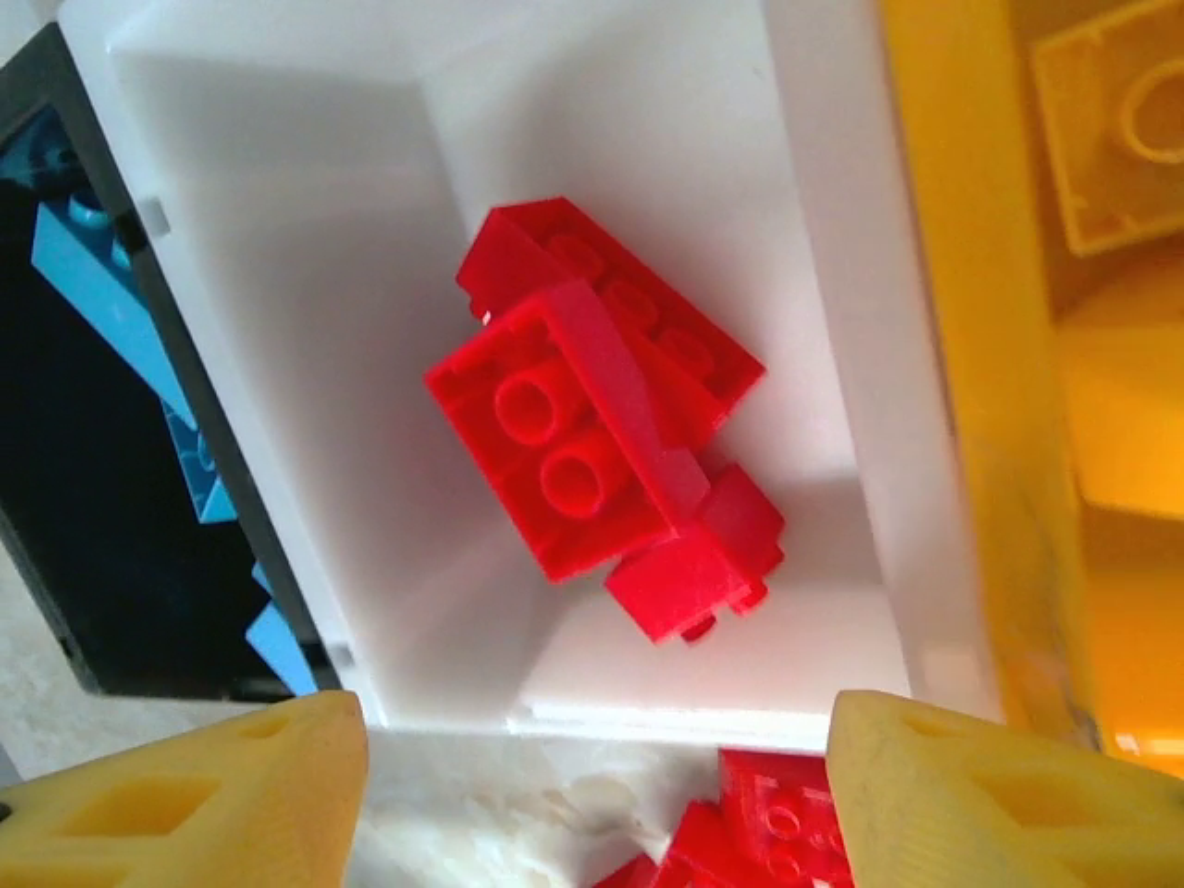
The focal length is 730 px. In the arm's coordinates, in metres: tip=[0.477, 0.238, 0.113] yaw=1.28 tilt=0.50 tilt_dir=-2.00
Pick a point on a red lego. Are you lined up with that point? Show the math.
Red lego: at (541, 398)
Where the gripper would land: (787, 467)
Error right in the image ≈ -0.036 m
Error up in the image ≈ 0.026 m
Image right, in the arm's axes = (cos(yaw), sin(yaw)) = (cos(1.28), sin(1.28)) = (0.287, 0.958)
Image up, in the arm's axes = (-sin(yaw), cos(yaw)) = (-0.958, 0.287)
Move = error right × image right + error up × image up = -0.036 × (0.287, 0.958) + 0.026 × (-0.958, 0.287) = (-0.035, -0.027) m
Target = tip + move = (0.477, 0.238) + (-0.035, -0.027) = (0.442, 0.211) m
Length of the move = √((-0.035)² + (-0.027)²) = 0.044 m
Lined up (within 0.02 m)? 0.044 ≥ 0.02, so no
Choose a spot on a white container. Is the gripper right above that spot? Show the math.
White container: at (319, 152)
Where the gripper would land: (787, 467)
Error right in the image ≈ -0.093 m
Error up in the image ≈ 0.069 m
Image right, in the arm's axes = (cos(yaw), sin(yaw)) = (cos(1.28), sin(1.28)) = (0.287, 0.958)
Image up, in the arm's axes = (-sin(yaw), cos(yaw)) = (-0.958, 0.287)
Move = error right × image right + error up × image up = -0.093 × (0.287, 0.958) + 0.069 × (-0.958, 0.287) = (-0.093, -0.069) m
Target = tip + move = (0.477, 0.238) + (-0.093, -0.069) = (0.384, 0.169) m
Length of the move = √((-0.093)² + (-0.069)²) = 0.116 m
Lined up (within 0.02 m)? 0.116 ≥ 0.02, so no
